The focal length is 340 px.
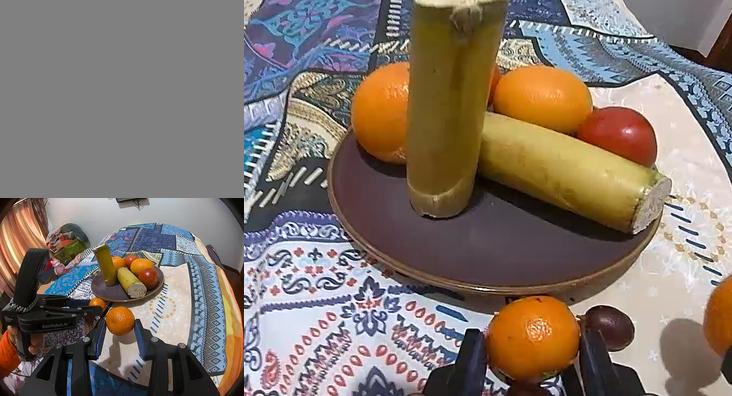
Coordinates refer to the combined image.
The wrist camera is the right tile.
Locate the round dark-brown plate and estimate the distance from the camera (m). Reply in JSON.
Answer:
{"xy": [490, 250], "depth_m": 0.161}

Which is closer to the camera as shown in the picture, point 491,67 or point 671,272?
point 491,67

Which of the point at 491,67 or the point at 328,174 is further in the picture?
the point at 328,174

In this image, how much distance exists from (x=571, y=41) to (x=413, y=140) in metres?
0.285

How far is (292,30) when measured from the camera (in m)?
0.311

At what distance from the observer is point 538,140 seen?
0.545 ft

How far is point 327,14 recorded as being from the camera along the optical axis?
0.321 m

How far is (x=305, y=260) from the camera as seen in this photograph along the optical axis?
0.479 ft

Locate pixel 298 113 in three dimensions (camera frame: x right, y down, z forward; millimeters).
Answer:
(-142, -68, 221)

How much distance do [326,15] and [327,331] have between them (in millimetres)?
354

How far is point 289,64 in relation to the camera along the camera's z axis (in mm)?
283

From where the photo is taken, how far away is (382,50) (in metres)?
0.298

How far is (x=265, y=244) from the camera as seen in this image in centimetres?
15.3

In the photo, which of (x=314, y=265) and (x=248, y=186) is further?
(x=248, y=186)

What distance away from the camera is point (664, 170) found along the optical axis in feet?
0.717

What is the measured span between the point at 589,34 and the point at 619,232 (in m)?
0.298

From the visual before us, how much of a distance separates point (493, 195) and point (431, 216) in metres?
0.037

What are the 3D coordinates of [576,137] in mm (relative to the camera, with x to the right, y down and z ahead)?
(51, -36, 191)
